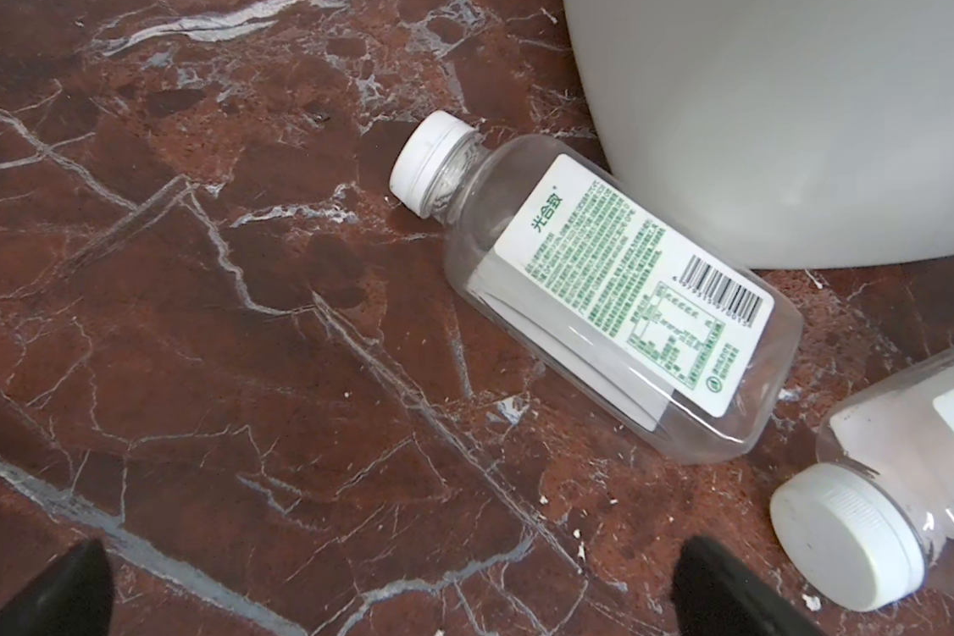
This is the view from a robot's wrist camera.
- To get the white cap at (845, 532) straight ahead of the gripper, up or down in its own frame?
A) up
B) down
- B) down
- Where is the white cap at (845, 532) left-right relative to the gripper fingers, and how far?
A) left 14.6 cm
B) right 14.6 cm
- B) right 14.6 cm
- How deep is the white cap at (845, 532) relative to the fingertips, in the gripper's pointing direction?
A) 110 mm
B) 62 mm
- B) 62 mm
